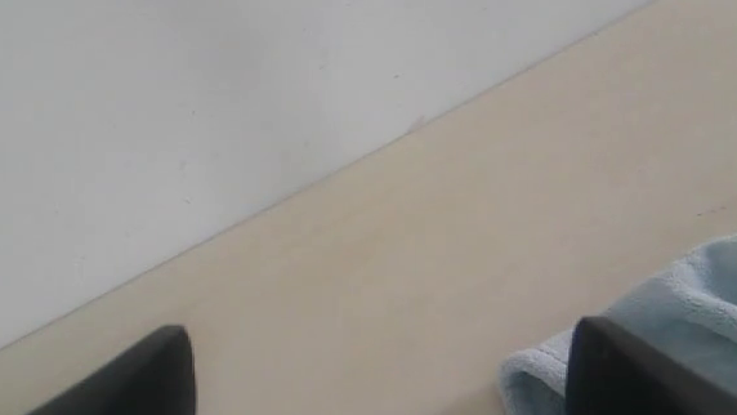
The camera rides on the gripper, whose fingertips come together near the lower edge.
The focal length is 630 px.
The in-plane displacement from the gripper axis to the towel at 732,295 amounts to 0.207 metres right and 0.101 metres down.
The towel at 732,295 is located 0.334 metres from the end effector's fingertips.
